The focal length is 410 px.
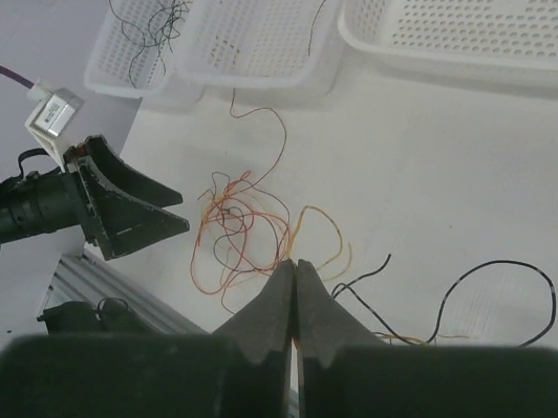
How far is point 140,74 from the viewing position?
34.12 inches

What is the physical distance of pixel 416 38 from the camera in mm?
538

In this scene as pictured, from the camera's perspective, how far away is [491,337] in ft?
1.348

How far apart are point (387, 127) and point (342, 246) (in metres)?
0.169

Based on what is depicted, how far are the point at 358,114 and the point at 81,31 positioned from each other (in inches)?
23.50

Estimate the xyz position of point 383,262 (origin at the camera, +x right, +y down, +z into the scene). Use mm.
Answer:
(129, 66, 496)

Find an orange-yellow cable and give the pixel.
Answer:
(339,235)

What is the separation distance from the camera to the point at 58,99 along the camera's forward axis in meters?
0.381

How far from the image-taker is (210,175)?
0.704m

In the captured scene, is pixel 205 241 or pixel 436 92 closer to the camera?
pixel 436 92

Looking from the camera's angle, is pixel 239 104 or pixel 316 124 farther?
pixel 239 104

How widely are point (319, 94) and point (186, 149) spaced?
280 mm

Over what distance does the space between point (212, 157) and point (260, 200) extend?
14.2 cm

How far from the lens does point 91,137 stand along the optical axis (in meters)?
0.447

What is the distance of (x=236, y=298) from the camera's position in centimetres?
60.8

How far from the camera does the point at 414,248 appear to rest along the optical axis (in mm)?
478

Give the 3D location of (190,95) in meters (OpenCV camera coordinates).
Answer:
(-0.166, -0.213, 0.778)

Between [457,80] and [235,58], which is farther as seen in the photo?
[235,58]
